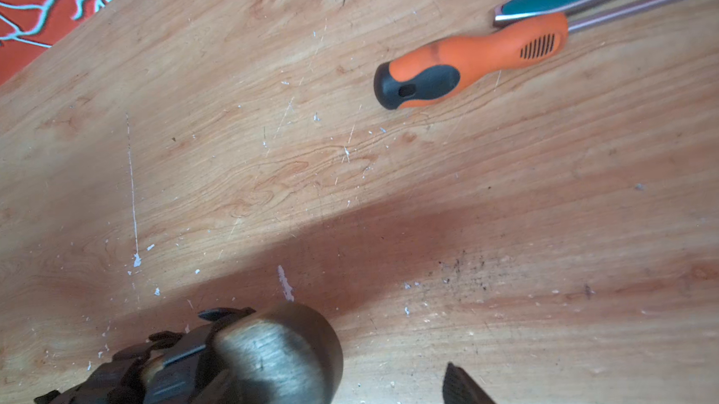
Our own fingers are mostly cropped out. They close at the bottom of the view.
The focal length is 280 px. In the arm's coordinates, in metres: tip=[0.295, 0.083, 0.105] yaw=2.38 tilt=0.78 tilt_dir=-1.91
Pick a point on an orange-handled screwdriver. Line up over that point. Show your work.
Orange-handled screwdriver: at (468, 64)
Going straight down, the gripper lands at: (399, 342)
Error right in the image ≈ 0.052 m
Error up in the image ≈ 0.154 m
Image right, in the arm's axes = (cos(yaw), sin(yaw)) = (cos(2.38), sin(2.38)) = (-0.724, 0.690)
Image up, in the arm's axes = (-sin(yaw), cos(yaw)) = (-0.690, -0.724)
Move = error right × image right + error up × image up = 0.052 × (-0.724, 0.690) + 0.154 × (-0.690, -0.724) = (-0.144, -0.076) m
New position = tip + move = (0.295, 0.083) + (-0.144, -0.076) = (0.151, 0.007) m
Distance to move = √((-0.144)² + (-0.076)²) = 0.163 m
Lined up before moving (within 0.02 m)? 0.163 ≥ 0.02, so no
